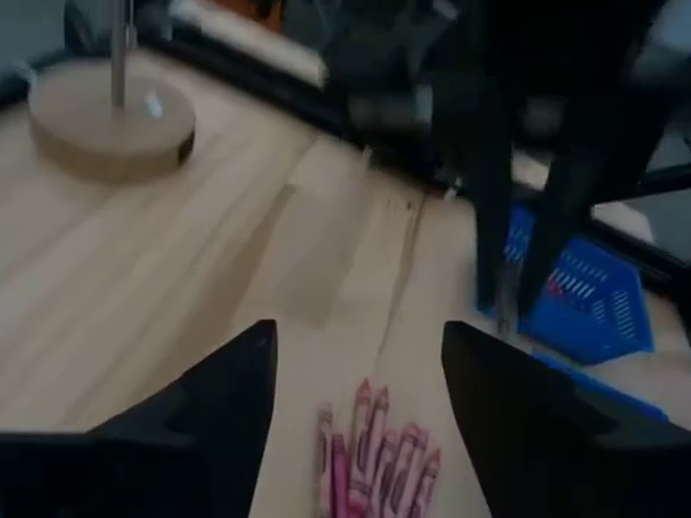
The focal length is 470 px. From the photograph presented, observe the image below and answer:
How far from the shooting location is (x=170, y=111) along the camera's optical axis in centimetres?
43.2

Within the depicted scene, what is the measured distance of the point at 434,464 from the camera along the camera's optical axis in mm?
318

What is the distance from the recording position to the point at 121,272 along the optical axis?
13.29 inches

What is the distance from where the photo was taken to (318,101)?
575 millimetres

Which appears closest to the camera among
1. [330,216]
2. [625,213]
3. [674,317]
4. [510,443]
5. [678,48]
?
[510,443]

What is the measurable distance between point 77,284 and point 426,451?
0.273 metres

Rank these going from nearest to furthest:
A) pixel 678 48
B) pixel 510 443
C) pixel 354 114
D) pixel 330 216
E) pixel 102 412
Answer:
pixel 510 443 < pixel 678 48 < pixel 354 114 < pixel 102 412 < pixel 330 216

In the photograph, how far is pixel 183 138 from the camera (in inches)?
16.32

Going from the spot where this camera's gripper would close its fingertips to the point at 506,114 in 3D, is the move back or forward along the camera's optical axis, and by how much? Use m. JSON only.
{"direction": "forward", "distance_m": 0.070}

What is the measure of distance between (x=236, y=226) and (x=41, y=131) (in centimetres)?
17.6

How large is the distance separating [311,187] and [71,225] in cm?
22.7

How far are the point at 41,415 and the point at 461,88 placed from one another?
27.8 cm

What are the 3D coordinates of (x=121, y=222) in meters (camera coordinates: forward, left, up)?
(0.368, 0.182, 0.030)

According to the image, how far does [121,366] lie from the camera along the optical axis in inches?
11.49

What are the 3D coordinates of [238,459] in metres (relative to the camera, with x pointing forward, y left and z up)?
(0.073, 0.017, -0.032)

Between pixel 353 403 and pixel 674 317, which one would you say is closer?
pixel 353 403

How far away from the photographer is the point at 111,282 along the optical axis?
1.079 feet

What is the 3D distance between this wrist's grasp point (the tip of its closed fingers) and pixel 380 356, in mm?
268

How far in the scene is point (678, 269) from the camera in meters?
0.584

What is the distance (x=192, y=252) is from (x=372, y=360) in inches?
6.61

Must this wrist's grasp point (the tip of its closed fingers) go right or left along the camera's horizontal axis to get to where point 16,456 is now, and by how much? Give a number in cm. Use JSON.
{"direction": "left", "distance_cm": 2.9}

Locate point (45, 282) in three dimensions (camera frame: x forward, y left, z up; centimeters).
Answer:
(31.1, 20.8, -1.6)

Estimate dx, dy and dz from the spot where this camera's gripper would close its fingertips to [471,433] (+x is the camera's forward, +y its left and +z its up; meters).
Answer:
(-0.018, -0.020, -0.014)

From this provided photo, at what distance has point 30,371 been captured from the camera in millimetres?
269

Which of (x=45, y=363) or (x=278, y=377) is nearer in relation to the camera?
(x=45, y=363)

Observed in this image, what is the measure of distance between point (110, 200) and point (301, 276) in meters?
0.172

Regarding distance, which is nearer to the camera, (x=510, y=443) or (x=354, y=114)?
(x=510, y=443)
